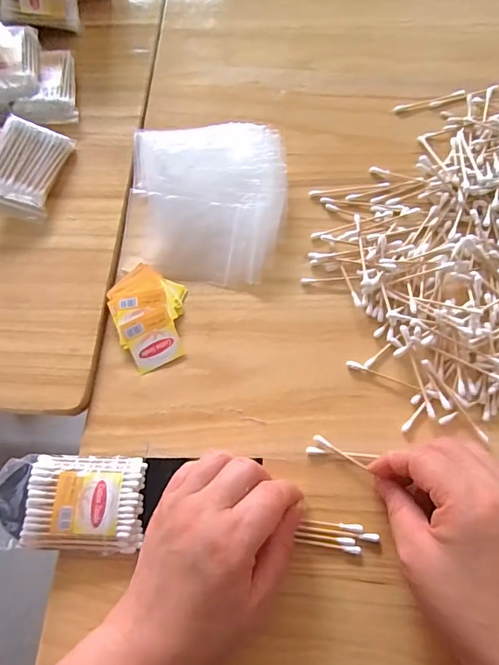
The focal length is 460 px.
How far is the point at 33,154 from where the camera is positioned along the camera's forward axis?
40.8cm

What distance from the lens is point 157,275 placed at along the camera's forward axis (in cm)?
37.4

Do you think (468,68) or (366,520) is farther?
(468,68)

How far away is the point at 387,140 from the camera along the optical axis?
42.9cm

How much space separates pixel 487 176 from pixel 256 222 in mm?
198

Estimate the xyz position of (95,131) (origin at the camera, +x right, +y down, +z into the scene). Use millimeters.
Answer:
(-147, -192, 436)

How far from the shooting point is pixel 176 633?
0.237 meters

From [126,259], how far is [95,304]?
0.166ft

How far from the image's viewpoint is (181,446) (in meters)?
0.330

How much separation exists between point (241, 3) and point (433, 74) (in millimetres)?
227

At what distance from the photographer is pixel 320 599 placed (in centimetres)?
29.1

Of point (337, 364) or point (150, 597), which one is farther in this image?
point (337, 364)

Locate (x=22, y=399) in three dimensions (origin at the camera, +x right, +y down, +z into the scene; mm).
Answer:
(-169, 50, 339)

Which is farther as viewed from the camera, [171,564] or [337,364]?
[337,364]

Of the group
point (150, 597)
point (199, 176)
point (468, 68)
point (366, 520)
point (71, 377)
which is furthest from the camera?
point (468, 68)

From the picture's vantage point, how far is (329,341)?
35.6 centimetres

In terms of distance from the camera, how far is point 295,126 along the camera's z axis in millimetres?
437

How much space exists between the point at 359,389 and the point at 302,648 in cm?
17.2

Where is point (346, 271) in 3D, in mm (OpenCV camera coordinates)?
(79, -50, 374)

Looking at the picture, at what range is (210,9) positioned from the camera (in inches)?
19.87

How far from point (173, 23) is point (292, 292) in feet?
1.146

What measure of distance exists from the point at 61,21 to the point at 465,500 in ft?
1.875

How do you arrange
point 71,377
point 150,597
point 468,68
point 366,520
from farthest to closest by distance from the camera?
point 468,68
point 71,377
point 366,520
point 150,597
